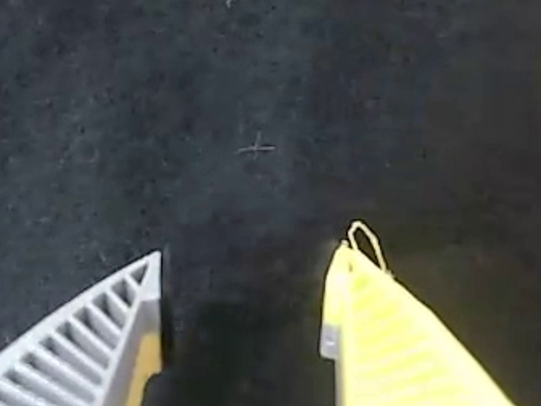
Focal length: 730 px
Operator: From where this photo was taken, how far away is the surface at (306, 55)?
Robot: Around 14.0 centimetres.
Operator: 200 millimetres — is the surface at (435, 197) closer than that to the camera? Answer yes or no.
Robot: Yes.
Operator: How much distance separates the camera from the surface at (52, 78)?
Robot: Roughly 13.8 centimetres.
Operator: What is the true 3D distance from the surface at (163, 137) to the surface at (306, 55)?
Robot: roughly 3.2 centimetres
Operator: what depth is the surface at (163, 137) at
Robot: Estimated at 13.8 centimetres.
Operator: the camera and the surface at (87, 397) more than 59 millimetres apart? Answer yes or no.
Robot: Yes.
